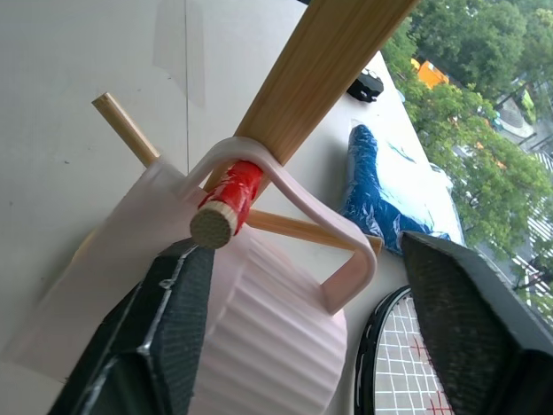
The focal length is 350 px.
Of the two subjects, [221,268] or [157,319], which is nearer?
[157,319]

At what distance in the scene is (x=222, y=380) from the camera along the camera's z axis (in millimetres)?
121

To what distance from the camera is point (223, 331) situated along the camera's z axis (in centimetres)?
11.8

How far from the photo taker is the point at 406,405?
10.28 inches

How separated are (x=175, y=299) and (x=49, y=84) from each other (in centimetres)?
26.5

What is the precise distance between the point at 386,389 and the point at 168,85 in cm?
31.9

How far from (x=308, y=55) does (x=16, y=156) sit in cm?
21.2

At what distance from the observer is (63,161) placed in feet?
0.751

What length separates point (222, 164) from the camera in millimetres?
120

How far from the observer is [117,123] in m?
0.139

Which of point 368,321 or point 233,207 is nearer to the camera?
point 233,207

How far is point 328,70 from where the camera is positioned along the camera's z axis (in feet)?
0.323

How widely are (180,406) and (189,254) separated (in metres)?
0.032

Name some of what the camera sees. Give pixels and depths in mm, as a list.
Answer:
- red-tipped peg (230, 197): 79 mm

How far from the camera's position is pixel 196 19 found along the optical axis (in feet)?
1.389

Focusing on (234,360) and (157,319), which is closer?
(157,319)

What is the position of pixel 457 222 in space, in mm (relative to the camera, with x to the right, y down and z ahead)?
(215, 17, 414)

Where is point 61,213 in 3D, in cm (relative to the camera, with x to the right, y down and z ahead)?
(-13.2, 0.4, 21.1)
